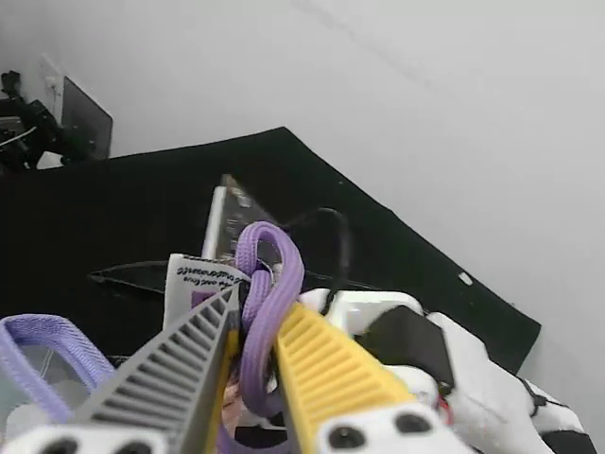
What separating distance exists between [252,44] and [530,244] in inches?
24.18

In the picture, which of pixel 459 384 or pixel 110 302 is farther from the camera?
pixel 110 302

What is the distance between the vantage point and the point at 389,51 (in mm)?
684

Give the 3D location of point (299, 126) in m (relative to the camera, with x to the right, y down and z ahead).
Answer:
(0.019, -0.191, 0.842)

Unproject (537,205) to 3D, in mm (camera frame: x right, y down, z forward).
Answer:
(358, -25, 621)

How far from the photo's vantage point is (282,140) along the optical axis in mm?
822

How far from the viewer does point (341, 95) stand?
0.76 m

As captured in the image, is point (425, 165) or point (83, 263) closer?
point (83, 263)

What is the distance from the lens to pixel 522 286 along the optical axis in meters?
0.67

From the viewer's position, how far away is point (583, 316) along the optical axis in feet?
2.06

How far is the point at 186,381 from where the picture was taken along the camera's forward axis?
9.1cm

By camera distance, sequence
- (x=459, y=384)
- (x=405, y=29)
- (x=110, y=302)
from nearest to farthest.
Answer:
(x=459, y=384) → (x=110, y=302) → (x=405, y=29)

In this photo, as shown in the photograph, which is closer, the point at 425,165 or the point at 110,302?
the point at 110,302

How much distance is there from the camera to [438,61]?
2.118 ft

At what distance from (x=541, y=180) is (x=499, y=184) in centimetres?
5.5

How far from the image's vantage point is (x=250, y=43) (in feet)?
2.78

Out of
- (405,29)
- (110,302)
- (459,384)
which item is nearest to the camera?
(459,384)

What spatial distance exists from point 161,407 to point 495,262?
69.6 centimetres

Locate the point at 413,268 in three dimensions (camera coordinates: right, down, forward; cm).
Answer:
(20.2, 7.4, 69.7)

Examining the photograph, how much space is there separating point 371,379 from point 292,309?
37 millimetres

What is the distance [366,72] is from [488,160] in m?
0.24

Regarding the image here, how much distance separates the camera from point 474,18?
59.9cm

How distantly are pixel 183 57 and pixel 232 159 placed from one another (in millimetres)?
398
